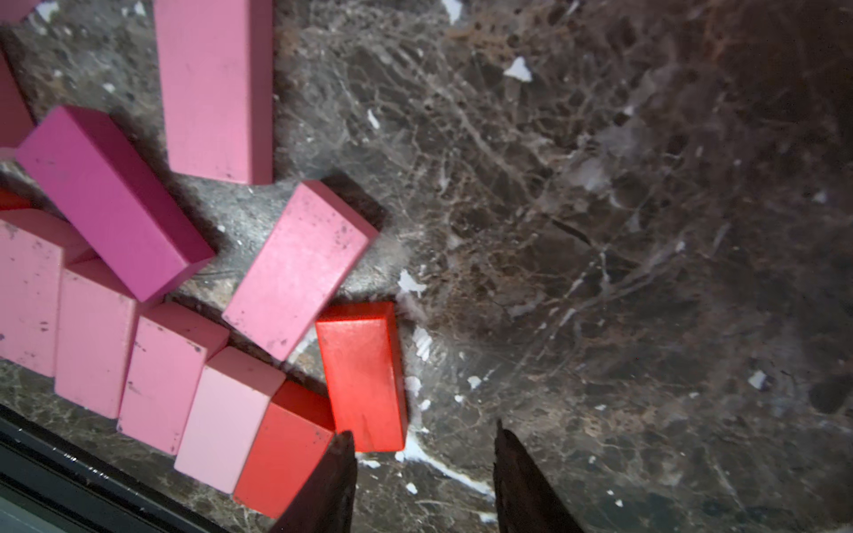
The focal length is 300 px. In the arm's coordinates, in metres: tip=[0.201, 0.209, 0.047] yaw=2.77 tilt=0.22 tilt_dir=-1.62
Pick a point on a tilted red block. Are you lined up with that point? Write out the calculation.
Tilted red block: at (364, 373)
Spot straight below the gripper: (431, 371)
Error right in the image ≈ -0.026 m
Error up in the image ≈ 0.007 m
Image right, in the arm's axes = (cos(yaw), sin(yaw)) = (cos(2.77), sin(2.77)) = (-0.932, 0.363)
Image up, in the arm's axes = (-sin(yaw), cos(yaw)) = (-0.363, -0.932)
Move = error right * image right + error up * image up = -0.026 * (-0.932, 0.363) + 0.007 * (-0.363, -0.932) = (0.022, -0.016) m
Goal = tip + move = (0.201, 0.209) + (0.022, -0.016) = (0.223, 0.193) m
Length of the move = sqrt(0.022^2 + (-0.016)^2) = 0.027 m
Lined up (within 0.02 m)? 0.027 >= 0.02, so no
